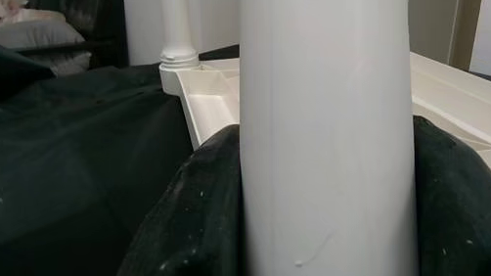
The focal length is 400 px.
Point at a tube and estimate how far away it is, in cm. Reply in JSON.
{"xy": [329, 105], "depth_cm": 6.8}
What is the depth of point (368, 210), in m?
0.067
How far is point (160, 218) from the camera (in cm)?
6.1
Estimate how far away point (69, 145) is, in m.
0.356
